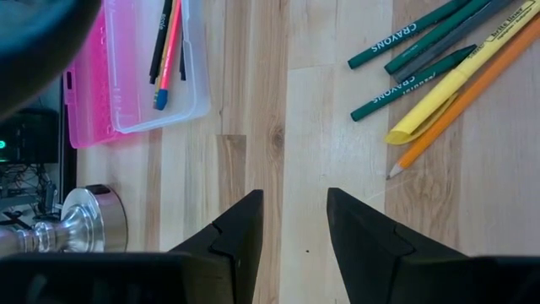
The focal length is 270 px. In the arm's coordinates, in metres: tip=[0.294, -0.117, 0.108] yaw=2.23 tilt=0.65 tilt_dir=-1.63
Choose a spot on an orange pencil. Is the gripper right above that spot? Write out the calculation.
Orange pencil: at (492, 70)
Where the gripper would land: (361, 187)
Gap right in the image ≈ 0.083 m
Gap up in the image ≈ 0.075 m
Image right, in the arm's axes = (cos(yaw), sin(yaw)) = (cos(2.23), sin(2.23)) = (-0.612, 0.790)
Image up, in the arm's axes = (-sin(yaw), cos(yaw)) = (-0.790, -0.612)
Move = gap right × image right + gap up × image up = 0.083 × (-0.612, 0.790) + 0.075 × (-0.790, -0.612) = (-0.110, 0.020) m
Target = tip + move = (0.294, -0.117) + (-0.110, 0.020) = (0.184, -0.097) m
Length of the move = √((-0.110)² + 0.020²) = 0.112 m
Lined up (within 0.02 m)? 0.112 ≥ 0.02, so no
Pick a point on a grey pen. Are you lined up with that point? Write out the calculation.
Grey pen: at (464, 30)
Where the gripper would land: (361, 187)
Gap right in the image ≈ 0.071 m
Gap up in the image ≈ 0.103 m
Image right, in the arm's axes = (cos(yaw), sin(yaw)) = (cos(2.23), sin(2.23)) = (-0.612, 0.790)
Image up, in the arm's axes = (-sin(yaw), cos(yaw)) = (-0.790, -0.612)
Move = gap right × image right + gap up × image up = 0.071 × (-0.612, 0.790) + 0.103 × (-0.790, -0.612) = (-0.125, -0.007) m
Target = tip + move = (0.294, -0.117) + (-0.125, -0.007) = (0.169, -0.124) m
Length of the move = √((-0.125)² + (-0.007)²) = 0.125 m
Lined up (within 0.02 m)? 0.125 ≥ 0.02, so no
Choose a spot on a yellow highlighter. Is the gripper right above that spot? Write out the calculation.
Yellow highlighter: at (432, 105)
Where the gripper would land: (361, 187)
Gap right in the image ≈ 0.051 m
Gap up in the image ≈ 0.056 m
Image right, in the arm's axes = (cos(yaw), sin(yaw)) = (cos(2.23), sin(2.23)) = (-0.612, 0.790)
Image up, in the arm's axes = (-sin(yaw), cos(yaw)) = (-0.790, -0.612)
Move = gap right × image right + gap up × image up = 0.051 × (-0.612, 0.790) + 0.056 × (-0.790, -0.612) = (-0.075, 0.006) m
Target = tip + move = (0.294, -0.117) + (-0.075, 0.006) = (0.219, -0.111) m
Length of the move = √((-0.075)² + 0.006²) = 0.075 m
Lined up (within 0.02 m)? 0.075 ≥ 0.02, so no
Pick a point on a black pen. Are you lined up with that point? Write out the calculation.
Black pen: at (153, 74)
Where the gripper would land: (361, 187)
Gap right in the image ≈ -0.237 m
Gap up in the image ≈ 0.130 m
Image right, in the arm's axes = (cos(yaw), sin(yaw)) = (cos(2.23), sin(2.23)) = (-0.612, 0.790)
Image up, in the arm's axes = (-sin(yaw), cos(yaw)) = (-0.790, -0.612)
Move = gap right × image right + gap up × image up = -0.237 × (-0.612, 0.790) + 0.130 × (-0.790, -0.612) = (0.042, -0.267) m
Target = tip + move = (0.294, -0.117) + (0.042, -0.267) = (0.336, -0.384) m
Length of the move = √(0.042² + (-0.267)²) = 0.270 m
Lined up (within 0.02 m)? 0.270 ≥ 0.02, so no
